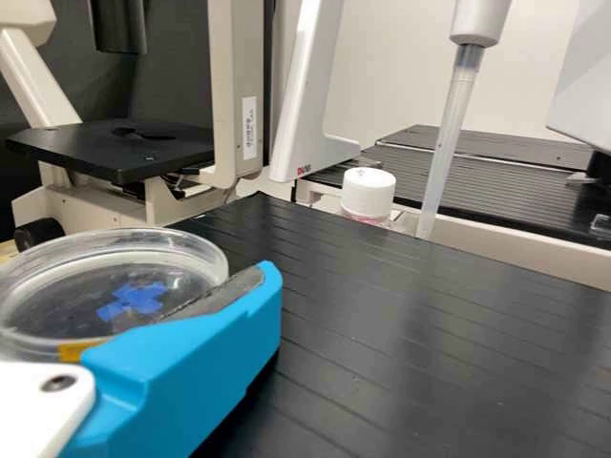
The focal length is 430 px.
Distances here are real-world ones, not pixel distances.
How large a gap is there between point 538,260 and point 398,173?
7.53 inches

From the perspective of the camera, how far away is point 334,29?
1.295 feet

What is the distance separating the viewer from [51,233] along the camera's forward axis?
48.2 cm

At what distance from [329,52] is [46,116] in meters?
0.354

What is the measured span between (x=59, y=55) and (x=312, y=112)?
73.2 centimetres

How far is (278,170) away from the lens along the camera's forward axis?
1.310ft

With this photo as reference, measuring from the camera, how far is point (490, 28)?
28.9cm

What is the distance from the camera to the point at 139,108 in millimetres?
1065

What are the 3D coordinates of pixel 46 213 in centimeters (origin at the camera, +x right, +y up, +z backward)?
(-29.9, 1.8, -50.0)

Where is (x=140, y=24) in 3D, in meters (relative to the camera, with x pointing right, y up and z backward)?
(-0.159, 0.198, -0.420)

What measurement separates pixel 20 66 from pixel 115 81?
1.636ft

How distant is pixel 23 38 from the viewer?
0.539 meters

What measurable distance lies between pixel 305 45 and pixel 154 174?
6.68 inches

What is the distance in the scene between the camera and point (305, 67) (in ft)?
1.213

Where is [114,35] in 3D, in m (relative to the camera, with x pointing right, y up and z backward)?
(-0.180, 0.182, -0.409)

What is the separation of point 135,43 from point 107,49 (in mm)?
26

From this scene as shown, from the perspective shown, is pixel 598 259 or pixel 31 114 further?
pixel 31 114

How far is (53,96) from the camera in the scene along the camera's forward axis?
53.4cm

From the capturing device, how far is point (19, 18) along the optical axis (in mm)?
540
